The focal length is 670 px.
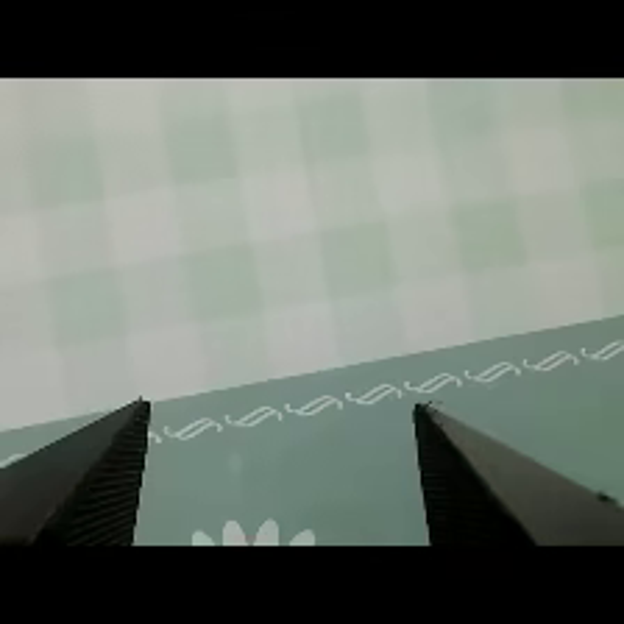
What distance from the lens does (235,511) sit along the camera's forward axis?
0.374m

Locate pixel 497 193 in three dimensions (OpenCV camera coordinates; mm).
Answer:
(120, -75, 390)

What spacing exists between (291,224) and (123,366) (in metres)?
0.124

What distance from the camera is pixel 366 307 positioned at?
1.258 ft

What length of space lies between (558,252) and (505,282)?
0.120 feet

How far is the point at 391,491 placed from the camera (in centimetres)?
37.9

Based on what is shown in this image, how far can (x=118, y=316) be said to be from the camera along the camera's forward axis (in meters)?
0.377

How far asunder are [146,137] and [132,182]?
2.7 centimetres

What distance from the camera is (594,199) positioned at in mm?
393

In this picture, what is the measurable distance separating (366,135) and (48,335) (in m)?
0.214

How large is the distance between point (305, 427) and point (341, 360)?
4.3 centimetres

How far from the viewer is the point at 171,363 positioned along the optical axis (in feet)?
1.236

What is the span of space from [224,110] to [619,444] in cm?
29.9

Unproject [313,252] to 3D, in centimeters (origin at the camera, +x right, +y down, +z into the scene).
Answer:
(1.3, -4.0, 38.3)

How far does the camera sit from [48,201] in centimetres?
37.8

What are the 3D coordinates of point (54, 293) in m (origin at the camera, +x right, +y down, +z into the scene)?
(-0.133, -0.016, 0.376)

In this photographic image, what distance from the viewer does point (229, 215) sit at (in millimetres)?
382

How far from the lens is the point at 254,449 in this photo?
1.235ft
